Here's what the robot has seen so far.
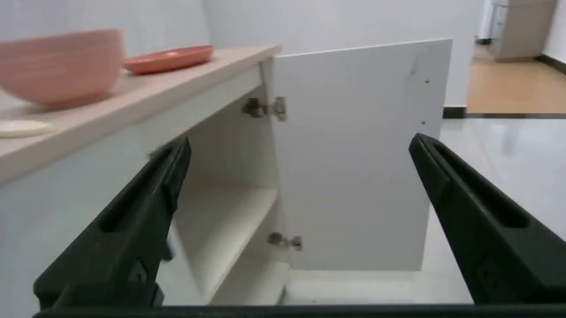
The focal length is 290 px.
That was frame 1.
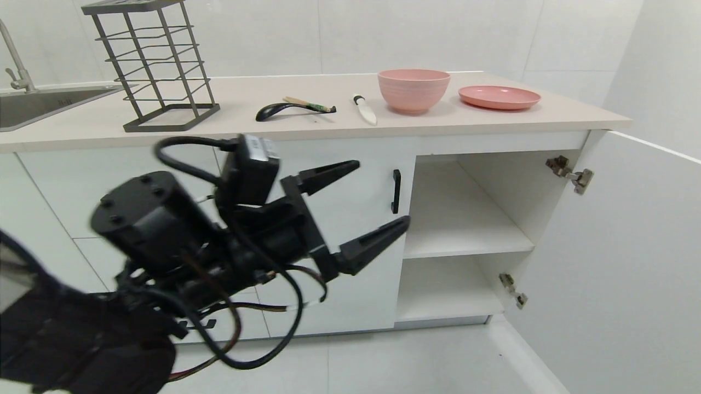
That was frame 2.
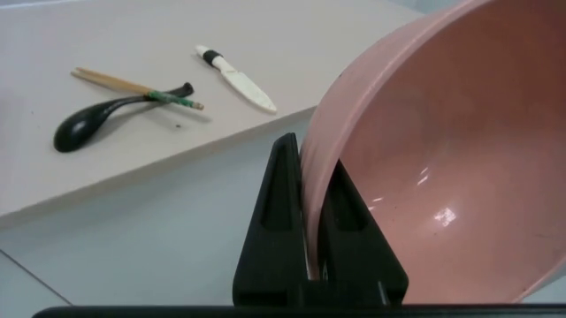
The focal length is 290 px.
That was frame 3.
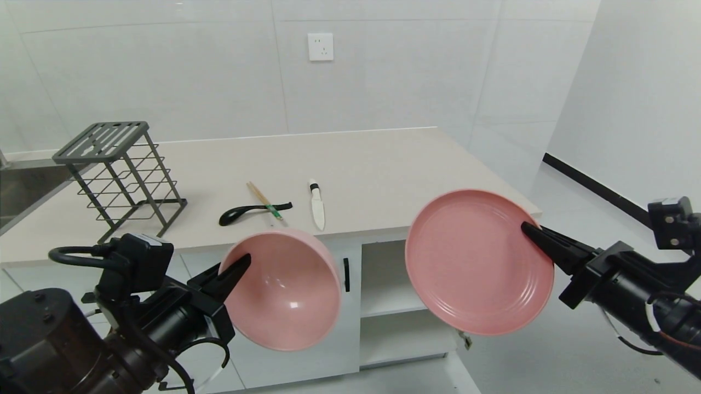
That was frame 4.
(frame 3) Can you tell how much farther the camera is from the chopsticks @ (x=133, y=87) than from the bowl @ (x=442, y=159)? 22 centimetres
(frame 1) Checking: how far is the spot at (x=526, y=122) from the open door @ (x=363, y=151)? 170 centimetres
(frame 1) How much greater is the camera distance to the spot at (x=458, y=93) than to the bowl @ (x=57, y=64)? 133 centimetres
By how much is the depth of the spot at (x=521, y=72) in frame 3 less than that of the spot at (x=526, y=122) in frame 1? 163 centimetres
